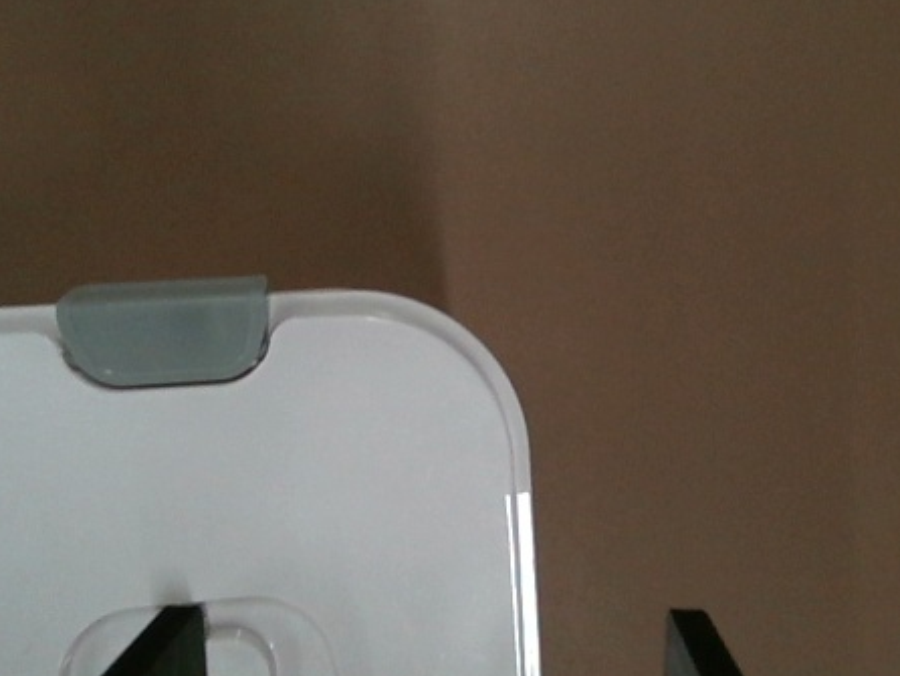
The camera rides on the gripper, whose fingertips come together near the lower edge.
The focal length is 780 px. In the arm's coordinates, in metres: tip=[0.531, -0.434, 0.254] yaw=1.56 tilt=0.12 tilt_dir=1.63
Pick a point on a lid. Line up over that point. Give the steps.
Lid: pixel (331, 497)
Where the gripper would land: (419, 517)
Error right in the picture ≈ -0.028 m
Error up in the picture ≈ 0.009 m
Picture right, in the arm's axes = (cos(yaw), sin(yaw)) = (cos(1.56), sin(1.56)) = (0.011, 1.000)
Picture up, in the arm's axes = (-sin(yaw), cos(yaw)) = (-1.000, 0.011)
Move = error right × picture right + error up × picture up = -0.028 × (0.011, 1.000) + 0.009 × (-1.000, 0.011) = (-0.009, -0.028) m
Target = tip + move = (0.531, -0.434) + (-0.009, -0.028) = (0.522, -0.462) m
Distance to move = √((-0.009)² + (-0.028)²) = 0.029 m
Lined up to begin with (within 0.02 m)? 0.029 ≥ 0.02, so no
